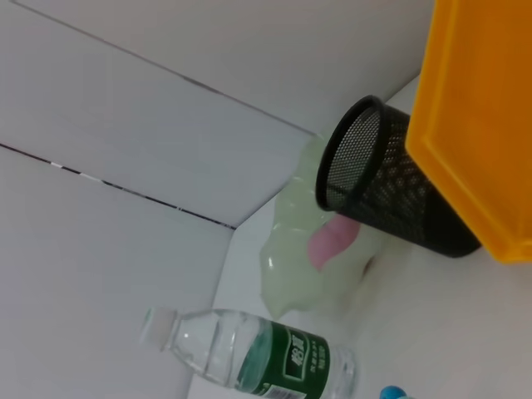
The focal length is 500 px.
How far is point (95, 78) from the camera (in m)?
0.649
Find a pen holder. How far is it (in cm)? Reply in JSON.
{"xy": [381, 192], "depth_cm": 31.4}
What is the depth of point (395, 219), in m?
0.330
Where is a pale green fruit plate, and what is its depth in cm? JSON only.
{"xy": [295, 248], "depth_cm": 57.2}
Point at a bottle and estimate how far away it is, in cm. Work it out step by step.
Position in the image: (248, 353)
Edge pixels: (145, 323), (354, 385)
Span in the image = sqrt((354 - 145)**2 + (385 - 323)**2) = 218 px
Physical span ~ 17.7 cm
Distance from the camera = focal length * physical span / span in the image = 500 * 17.7 / 218 = 40.6 cm
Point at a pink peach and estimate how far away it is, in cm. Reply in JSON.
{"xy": [332, 242], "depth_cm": 45.1}
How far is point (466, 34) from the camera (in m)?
0.246
